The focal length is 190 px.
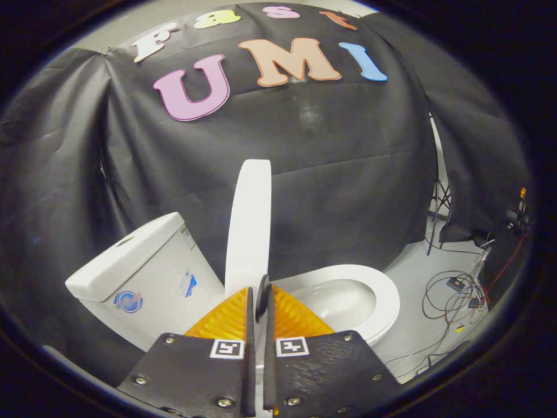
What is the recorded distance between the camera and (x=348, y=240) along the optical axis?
2.525 ft

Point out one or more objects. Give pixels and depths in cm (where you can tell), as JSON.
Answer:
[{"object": "white tank", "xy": [144, 273], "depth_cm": 22.3}, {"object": "white seat ring", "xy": [385, 293]}, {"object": "open bowl", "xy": [342, 299], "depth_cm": 44.3}, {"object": "white toilet lid", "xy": [248, 226]}]

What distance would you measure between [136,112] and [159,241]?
707 millimetres

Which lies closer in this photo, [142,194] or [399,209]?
[142,194]

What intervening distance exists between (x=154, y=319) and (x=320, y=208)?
2.180 feet

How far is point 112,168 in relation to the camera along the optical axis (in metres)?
0.48

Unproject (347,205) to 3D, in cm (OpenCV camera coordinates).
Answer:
(27.7, -1.6, 72.5)

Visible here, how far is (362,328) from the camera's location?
29.4cm

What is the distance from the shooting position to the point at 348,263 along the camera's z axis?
0.81 meters

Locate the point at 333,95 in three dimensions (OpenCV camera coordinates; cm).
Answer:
(22.9, -50.7, 59.5)

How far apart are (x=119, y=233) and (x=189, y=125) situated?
52.2 cm

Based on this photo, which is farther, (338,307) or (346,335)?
(338,307)

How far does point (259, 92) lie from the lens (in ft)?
1.90

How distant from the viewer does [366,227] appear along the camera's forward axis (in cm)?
75.8

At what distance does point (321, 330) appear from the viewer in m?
0.08

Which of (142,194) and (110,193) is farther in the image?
(142,194)

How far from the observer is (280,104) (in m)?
0.60

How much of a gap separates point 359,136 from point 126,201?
3.002 ft
